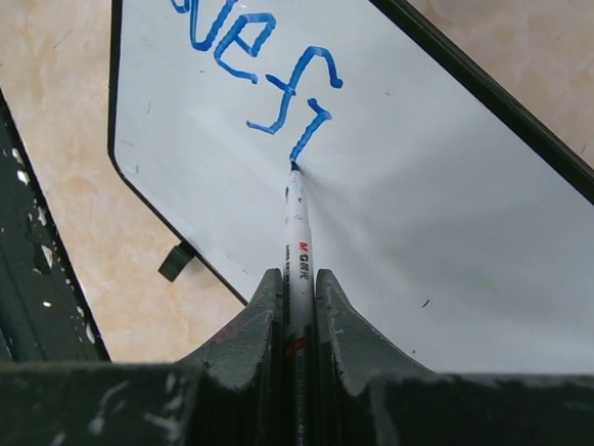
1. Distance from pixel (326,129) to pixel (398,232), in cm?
4.8 centimetres.
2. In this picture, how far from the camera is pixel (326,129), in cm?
16.3 centimetres.
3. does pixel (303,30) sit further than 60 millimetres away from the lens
Yes.
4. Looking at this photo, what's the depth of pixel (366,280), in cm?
19.9 centimetres.
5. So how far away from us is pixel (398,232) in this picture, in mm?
170 millimetres.
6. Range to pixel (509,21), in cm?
28.0 centimetres.
